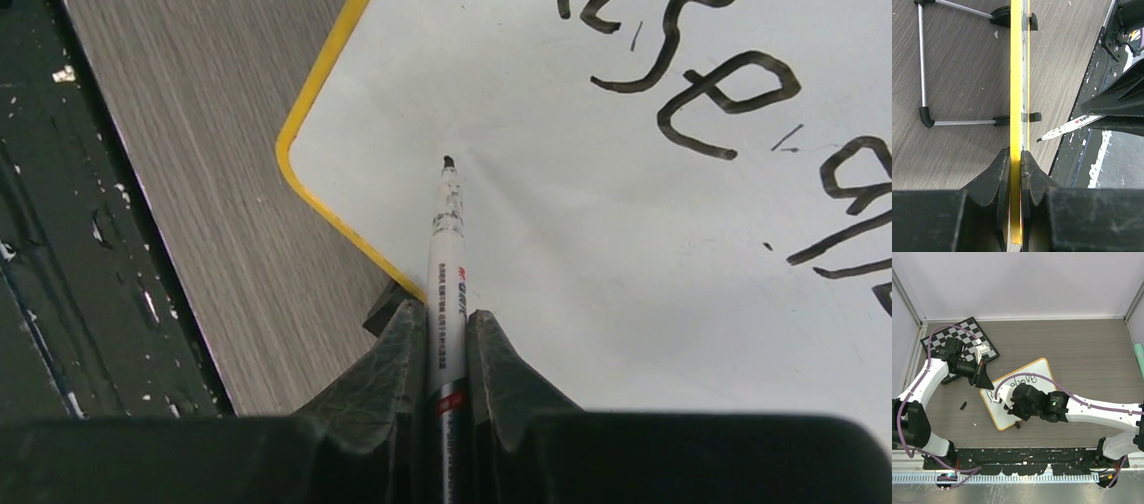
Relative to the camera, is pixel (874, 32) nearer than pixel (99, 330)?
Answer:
Yes.
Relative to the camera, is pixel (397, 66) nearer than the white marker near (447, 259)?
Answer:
No.
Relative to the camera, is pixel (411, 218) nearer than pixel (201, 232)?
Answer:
Yes.
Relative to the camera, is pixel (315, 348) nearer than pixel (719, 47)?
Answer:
No.
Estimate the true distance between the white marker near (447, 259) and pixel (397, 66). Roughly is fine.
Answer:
Approx. 7 cm.
